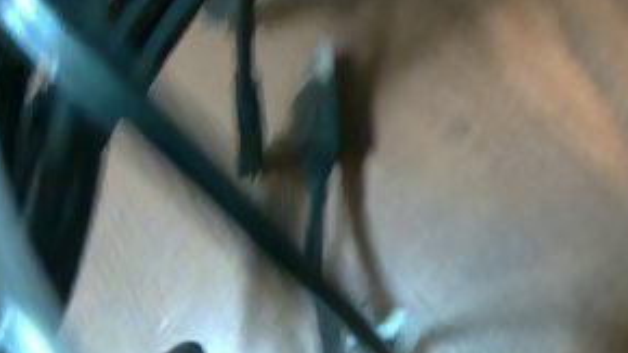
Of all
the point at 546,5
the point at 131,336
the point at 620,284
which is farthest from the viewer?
the point at 131,336

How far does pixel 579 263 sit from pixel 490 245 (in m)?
0.021

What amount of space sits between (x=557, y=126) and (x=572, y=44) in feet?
0.070

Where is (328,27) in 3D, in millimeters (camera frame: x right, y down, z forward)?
(4, -42, 199)

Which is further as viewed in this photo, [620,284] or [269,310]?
[269,310]

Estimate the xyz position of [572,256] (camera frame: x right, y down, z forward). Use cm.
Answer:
(5.7, 1.8, 15.0)

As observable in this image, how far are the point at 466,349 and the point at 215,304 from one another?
0.070m

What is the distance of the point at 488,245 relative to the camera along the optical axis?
16.0 centimetres

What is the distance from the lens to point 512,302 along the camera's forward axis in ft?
0.504

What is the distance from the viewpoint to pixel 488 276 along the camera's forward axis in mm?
158

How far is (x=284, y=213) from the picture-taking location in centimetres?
18.9

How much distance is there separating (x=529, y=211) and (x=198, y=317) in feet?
0.301

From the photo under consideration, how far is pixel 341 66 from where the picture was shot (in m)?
0.193

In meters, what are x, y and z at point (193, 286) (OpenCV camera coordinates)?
(-0.031, 0.030, 0.196)

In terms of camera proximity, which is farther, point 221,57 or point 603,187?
point 221,57

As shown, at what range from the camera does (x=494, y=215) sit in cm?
16.1

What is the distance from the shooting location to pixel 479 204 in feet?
0.536

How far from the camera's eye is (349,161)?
0.603ft

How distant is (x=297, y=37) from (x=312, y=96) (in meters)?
0.020

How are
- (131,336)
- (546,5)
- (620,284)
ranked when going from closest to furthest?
(620,284) → (546,5) → (131,336)

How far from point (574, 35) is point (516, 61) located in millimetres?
15

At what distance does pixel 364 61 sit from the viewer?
0.623 feet

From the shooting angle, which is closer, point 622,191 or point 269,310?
point 622,191
